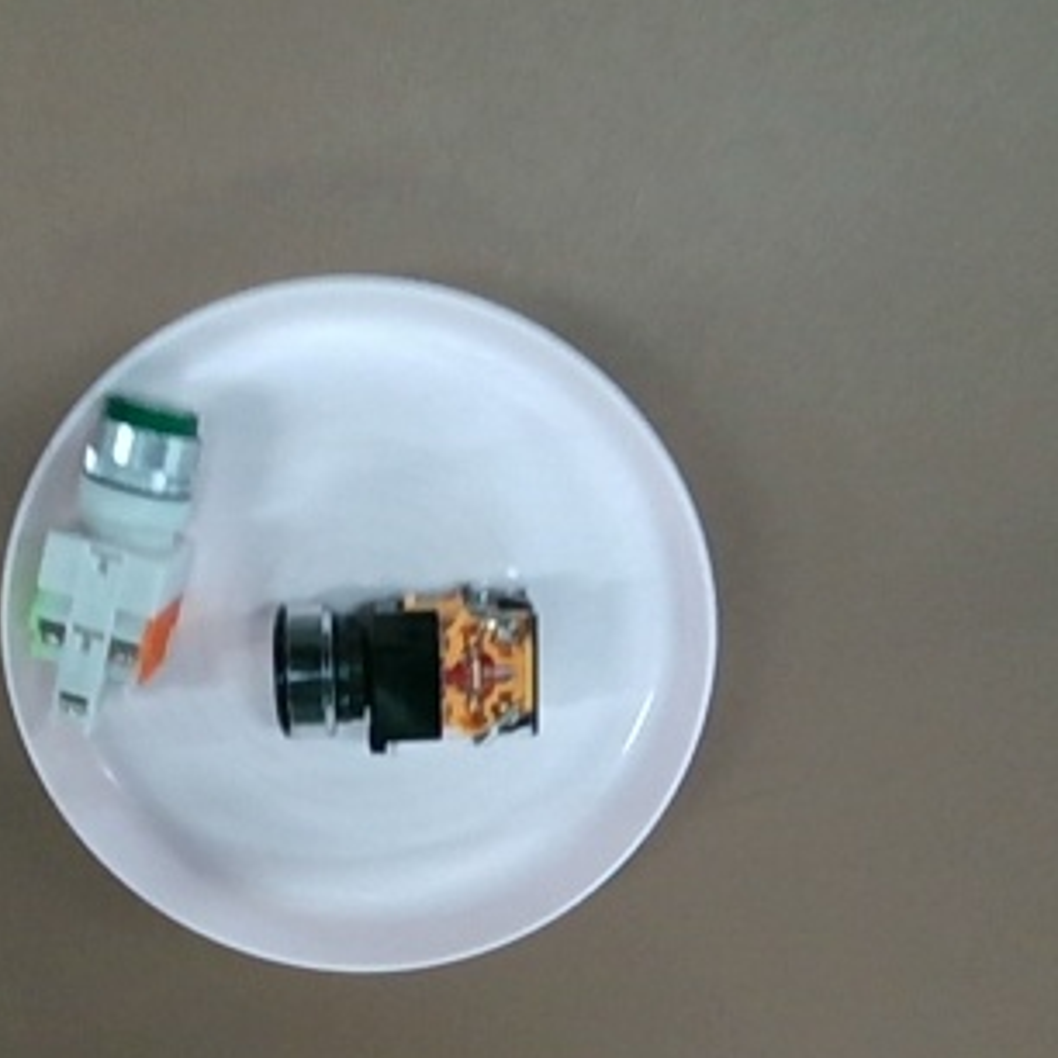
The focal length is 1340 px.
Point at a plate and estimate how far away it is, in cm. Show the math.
Position in the image: (402, 433)
Opposite edges: (1, 624), (713, 624)
Apparent size = 713 - 1 = 712 px
Actual size ≈ 18.6 cm
Distance = focal length · actual size / apparent size = 1340 · 18.6 / 712 = 35.0 cm
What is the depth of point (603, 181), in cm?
33.2
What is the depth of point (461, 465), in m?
0.348
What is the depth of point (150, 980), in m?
0.393
